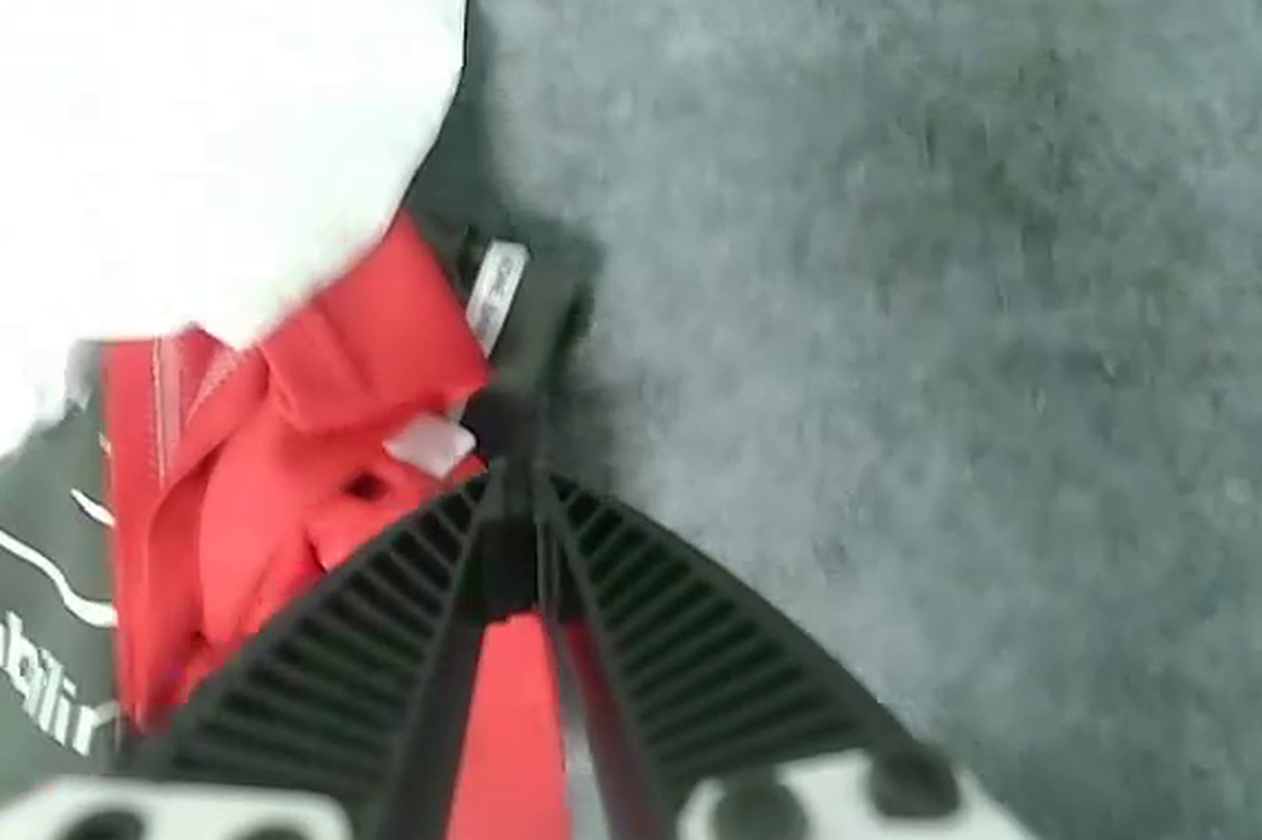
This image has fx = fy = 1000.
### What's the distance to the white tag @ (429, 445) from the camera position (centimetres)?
20 cm.

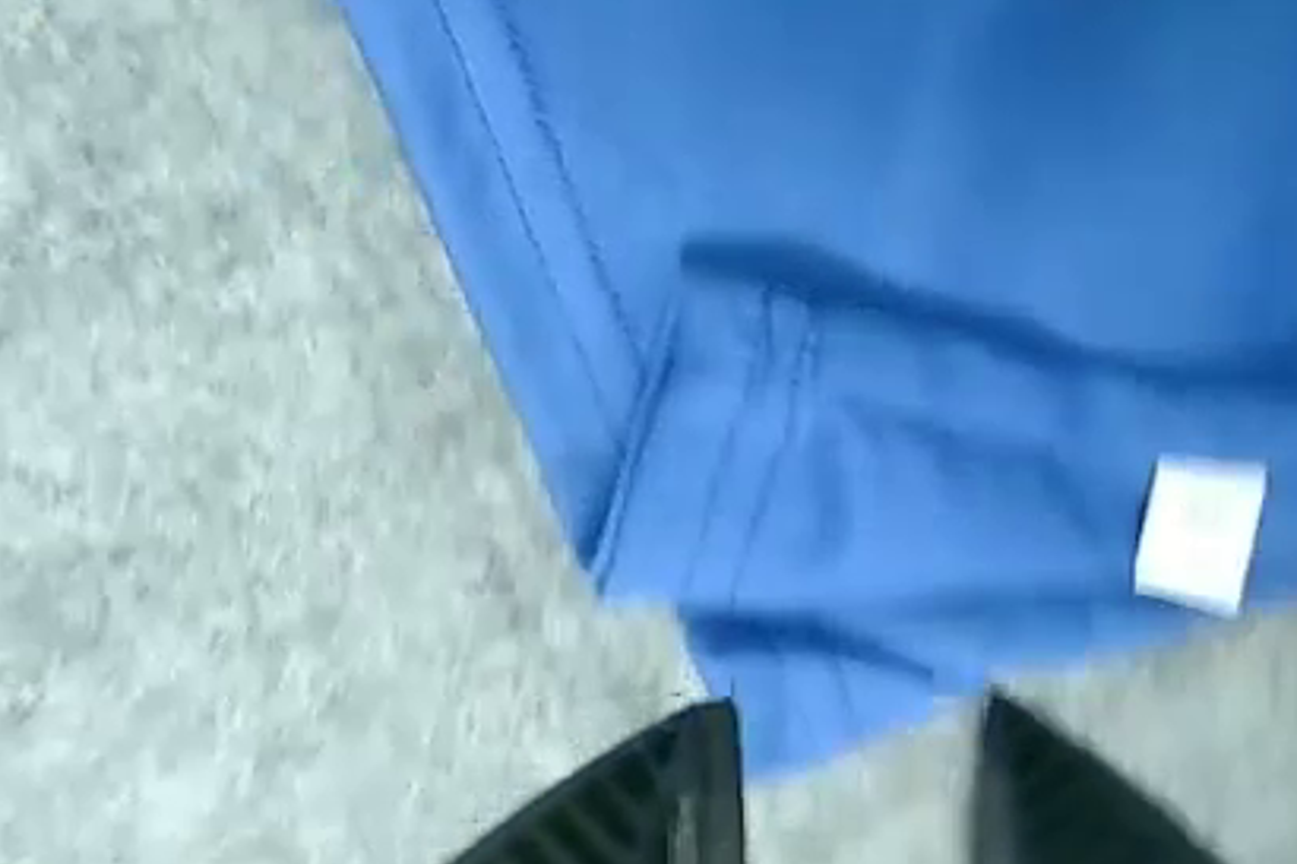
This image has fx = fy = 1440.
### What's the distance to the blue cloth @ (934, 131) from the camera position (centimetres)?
17 cm.

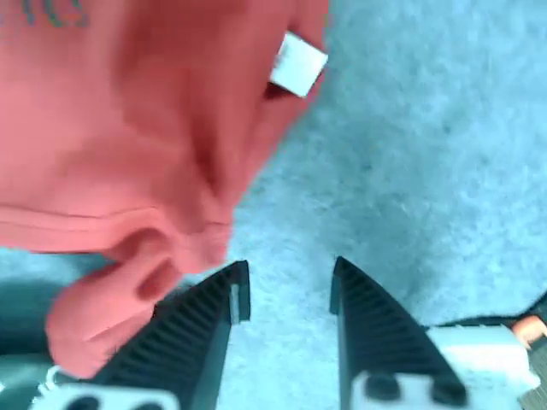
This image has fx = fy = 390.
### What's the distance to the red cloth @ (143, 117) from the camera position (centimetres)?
13 cm.

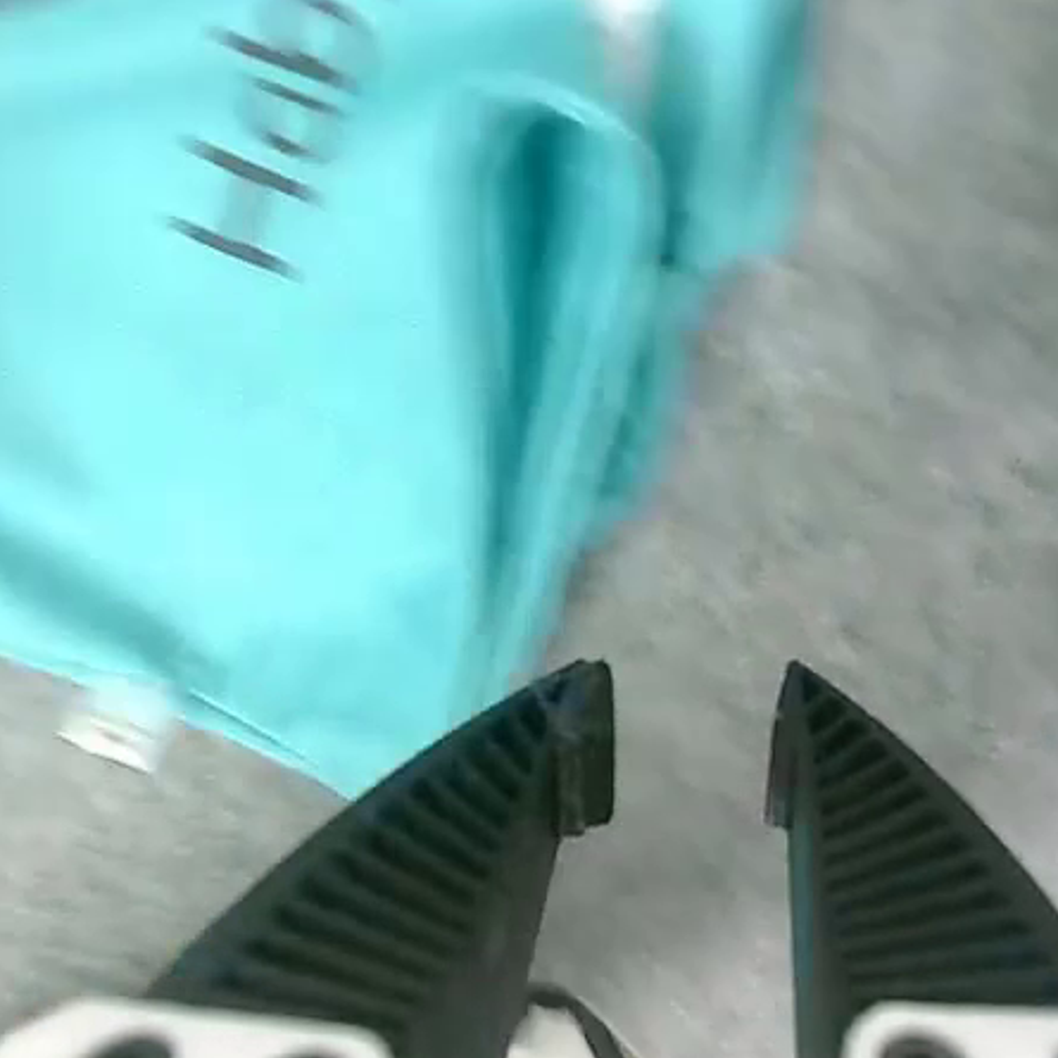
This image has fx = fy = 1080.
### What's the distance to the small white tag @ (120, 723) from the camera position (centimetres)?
24 cm.

